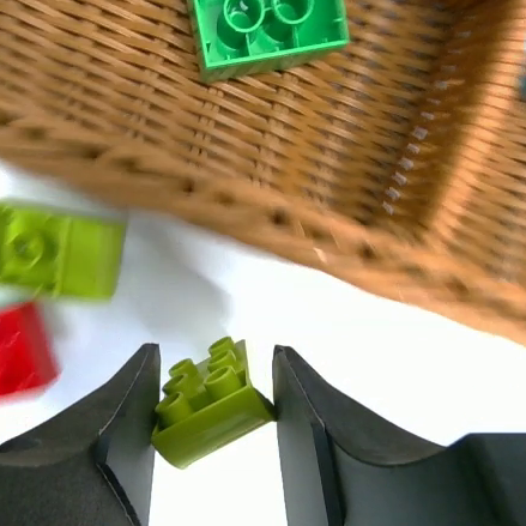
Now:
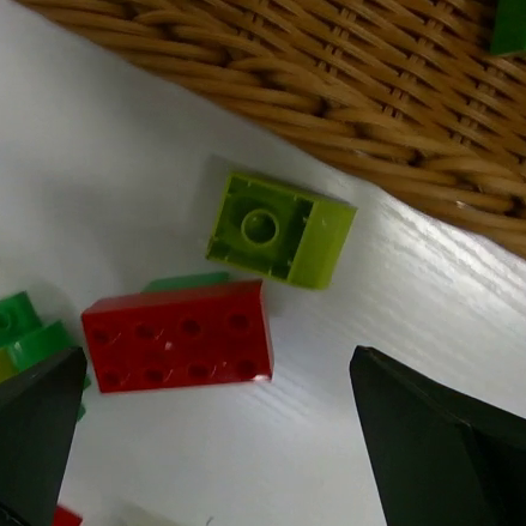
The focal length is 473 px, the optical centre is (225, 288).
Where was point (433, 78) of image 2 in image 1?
[164, 102]
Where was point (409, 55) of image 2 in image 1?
[139, 86]
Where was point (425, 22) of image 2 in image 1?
[147, 56]
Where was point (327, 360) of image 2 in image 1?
hidden
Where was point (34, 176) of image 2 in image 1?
out of view
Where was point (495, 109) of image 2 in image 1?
[223, 123]
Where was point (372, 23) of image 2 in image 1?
[103, 61]
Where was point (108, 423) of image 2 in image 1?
out of view
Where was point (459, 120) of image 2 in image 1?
[196, 135]
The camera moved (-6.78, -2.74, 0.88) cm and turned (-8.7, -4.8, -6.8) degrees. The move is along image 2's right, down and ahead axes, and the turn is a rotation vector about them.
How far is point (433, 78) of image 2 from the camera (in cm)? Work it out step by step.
Same point in image 1: (164, 102)
Lens distortion: small
Without the rotation = (164, 102) rotated by (8.7, 4.8, 6.8) degrees = (229, 10)
Disparity in x = 229 - 433 = -204 px
Pixels from centre = 229 - 225 = 4 px
Depth = (focal length * move right - pixels from centre * move ahead) / disparity = (473 * (-6.78) - 4 * 0.88) / (-204) = (-3206.94 - 3.52) / (-204) = -3210.46 / (-204) = 15.7 cm
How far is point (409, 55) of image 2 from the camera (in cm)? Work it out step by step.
Same point in image 1: (139, 86)
Lens distortion: small
Without the rotation = (139, 86) rotated by (8.7, 4.8, 6.8) degrees = (205, -10)
Disparity in x = 205 - 409 = -204 px
Pixels from centre = 205 - 225 = -20 px
Depth = (focal length * move right - pixels from centre * move ahead) / disparity = (473 * (-6.78) - (-20) * 0.88) / (-204) = (-3206.94 - (-17.6)) / (-204) = -3189.34 / (-204) = 15.6 cm
